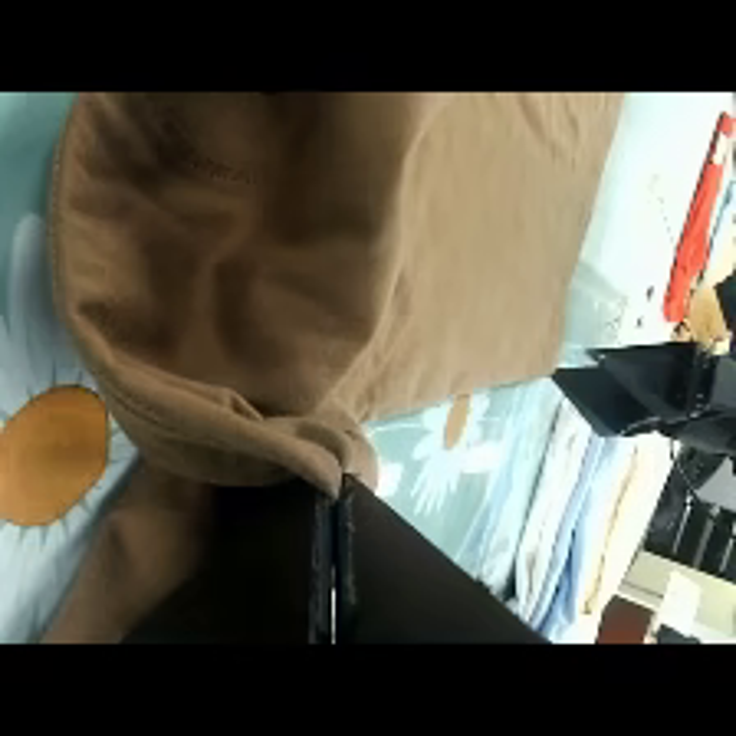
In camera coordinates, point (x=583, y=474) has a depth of 84 centimetres.
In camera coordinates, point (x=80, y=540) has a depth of 22 centimetres.
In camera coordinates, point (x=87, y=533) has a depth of 22 centimetres.
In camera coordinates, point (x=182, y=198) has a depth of 21 centimetres.
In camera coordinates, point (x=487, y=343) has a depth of 47 centimetres.
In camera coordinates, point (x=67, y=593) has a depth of 22 centimetres.
